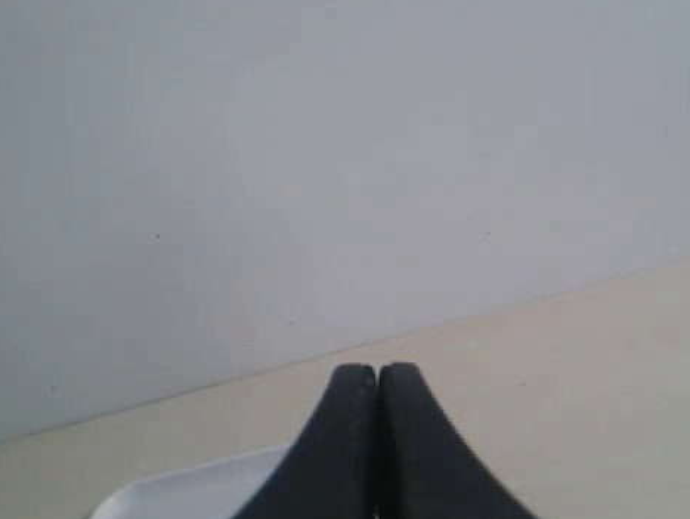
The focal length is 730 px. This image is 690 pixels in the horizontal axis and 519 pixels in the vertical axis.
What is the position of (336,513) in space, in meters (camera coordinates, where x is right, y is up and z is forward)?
(-0.001, -0.026, 0.077)

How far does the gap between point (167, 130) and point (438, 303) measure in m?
0.30

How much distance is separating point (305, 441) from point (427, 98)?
56.3 centimetres

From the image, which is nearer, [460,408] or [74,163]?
[460,408]

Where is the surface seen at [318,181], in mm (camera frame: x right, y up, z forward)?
(-24, 71, 657)

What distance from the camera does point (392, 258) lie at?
0.69m

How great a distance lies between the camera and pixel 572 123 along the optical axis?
635 millimetres

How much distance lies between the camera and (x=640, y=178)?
0.66 meters

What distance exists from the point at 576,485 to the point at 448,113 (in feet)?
1.06

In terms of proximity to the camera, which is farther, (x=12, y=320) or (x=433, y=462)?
(x=12, y=320)

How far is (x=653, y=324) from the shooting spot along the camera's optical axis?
609mm

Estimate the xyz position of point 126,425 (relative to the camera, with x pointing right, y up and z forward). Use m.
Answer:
(-0.208, -0.157, 0.718)

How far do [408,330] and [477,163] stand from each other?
0.588ft

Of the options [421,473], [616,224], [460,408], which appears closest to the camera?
[421,473]

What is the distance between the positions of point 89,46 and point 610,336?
19.64 inches

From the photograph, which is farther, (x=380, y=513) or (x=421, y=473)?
(x=380, y=513)

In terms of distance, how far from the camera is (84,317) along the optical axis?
2.334 ft

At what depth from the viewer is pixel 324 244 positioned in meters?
0.68

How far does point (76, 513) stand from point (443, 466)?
0.58m

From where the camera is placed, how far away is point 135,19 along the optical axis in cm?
60.1

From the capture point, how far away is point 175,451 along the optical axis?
0.64 meters

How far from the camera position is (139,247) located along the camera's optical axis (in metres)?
0.68

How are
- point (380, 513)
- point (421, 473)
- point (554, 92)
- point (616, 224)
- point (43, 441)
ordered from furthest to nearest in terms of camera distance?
point (43, 441)
point (616, 224)
point (554, 92)
point (380, 513)
point (421, 473)
